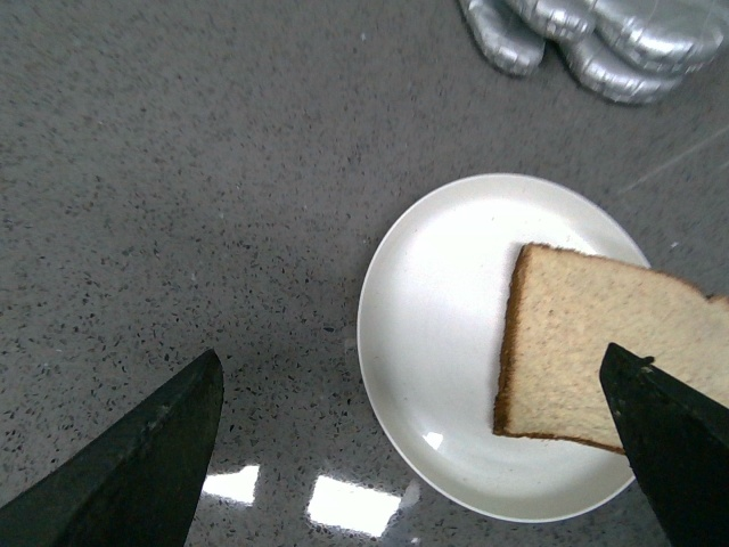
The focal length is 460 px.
[request] How far does the bread at column 575, row 302 sit to either side of the jaws?
[1] right by 105 mm [2] left by 105 mm
[reply] 1
[request] How far does the camera sit from the bread at column 575, row 302?
[1] 578 mm [2] 246 mm [3] 377 mm
[reply] 2
